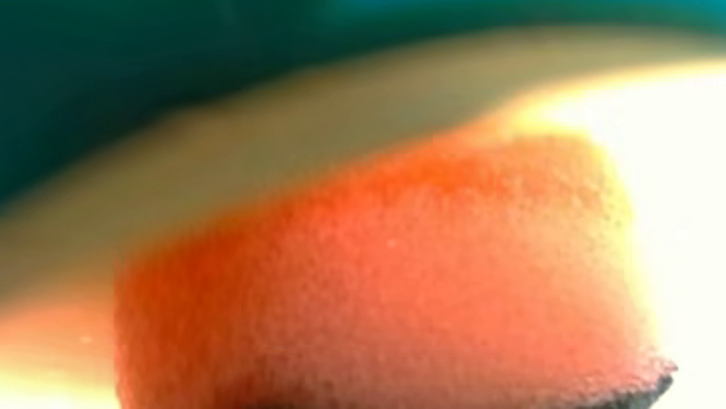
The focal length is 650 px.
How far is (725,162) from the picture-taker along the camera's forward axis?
84mm

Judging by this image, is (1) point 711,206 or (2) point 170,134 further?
(1) point 711,206

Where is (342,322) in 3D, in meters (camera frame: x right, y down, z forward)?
(-0.002, 0.013, 0.070)

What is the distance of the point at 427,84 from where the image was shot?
0.07 meters

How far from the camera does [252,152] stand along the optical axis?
0.215 feet

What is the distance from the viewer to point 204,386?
7.2 cm

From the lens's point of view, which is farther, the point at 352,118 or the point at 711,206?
the point at 711,206

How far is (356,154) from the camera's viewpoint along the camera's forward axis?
6.8 centimetres

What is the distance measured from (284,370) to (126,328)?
0.068 ft

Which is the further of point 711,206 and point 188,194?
point 711,206

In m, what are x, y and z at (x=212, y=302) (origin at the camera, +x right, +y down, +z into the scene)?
(-0.017, 0.011, 0.072)

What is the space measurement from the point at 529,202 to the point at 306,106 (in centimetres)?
2.8

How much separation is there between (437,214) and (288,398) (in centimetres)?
2.5

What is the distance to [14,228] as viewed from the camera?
0.07 m

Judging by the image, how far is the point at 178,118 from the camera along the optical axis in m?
0.06

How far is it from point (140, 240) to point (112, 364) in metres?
0.02

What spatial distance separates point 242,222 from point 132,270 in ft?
0.04

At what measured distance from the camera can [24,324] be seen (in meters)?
0.07

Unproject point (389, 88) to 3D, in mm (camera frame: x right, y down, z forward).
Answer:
(3, -11, 64)

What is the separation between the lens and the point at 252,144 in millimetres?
65
